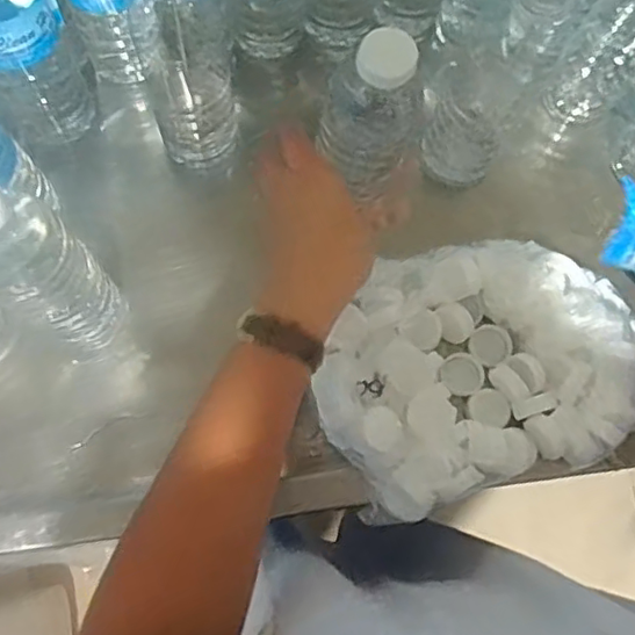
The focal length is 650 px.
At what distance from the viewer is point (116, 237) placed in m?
0.538

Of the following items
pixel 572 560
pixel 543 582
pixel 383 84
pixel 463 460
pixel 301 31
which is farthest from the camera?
pixel 572 560

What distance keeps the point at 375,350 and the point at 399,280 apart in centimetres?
5.8

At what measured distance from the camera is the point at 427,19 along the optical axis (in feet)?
1.922

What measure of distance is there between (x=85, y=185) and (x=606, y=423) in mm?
438

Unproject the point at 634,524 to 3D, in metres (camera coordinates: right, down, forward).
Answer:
(0.625, 0.408, 1.361)

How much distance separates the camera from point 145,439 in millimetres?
496

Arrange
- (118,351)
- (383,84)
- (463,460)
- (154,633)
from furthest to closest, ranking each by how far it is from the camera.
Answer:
(118,351) > (463,460) > (383,84) > (154,633)

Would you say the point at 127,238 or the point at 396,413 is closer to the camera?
the point at 396,413

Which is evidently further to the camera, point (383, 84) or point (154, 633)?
point (383, 84)

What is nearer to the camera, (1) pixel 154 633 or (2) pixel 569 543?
(1) pixel 154 633

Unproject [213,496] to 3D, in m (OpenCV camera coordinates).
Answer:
(-0.054, 0.092, 0.339)

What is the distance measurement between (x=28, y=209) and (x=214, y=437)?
0.804ft

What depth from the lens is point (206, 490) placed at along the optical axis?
338mm

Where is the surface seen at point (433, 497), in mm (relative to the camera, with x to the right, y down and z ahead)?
(76, 119, 447)

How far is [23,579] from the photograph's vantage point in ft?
3.081

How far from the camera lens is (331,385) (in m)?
0.463

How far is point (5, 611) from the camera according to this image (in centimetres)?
88.1

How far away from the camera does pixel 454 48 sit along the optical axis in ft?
1.952

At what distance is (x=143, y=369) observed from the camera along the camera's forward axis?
502mm

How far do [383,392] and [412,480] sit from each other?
2.41 inches

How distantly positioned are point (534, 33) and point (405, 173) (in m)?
0.168

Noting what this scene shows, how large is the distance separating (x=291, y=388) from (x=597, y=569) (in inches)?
48.19
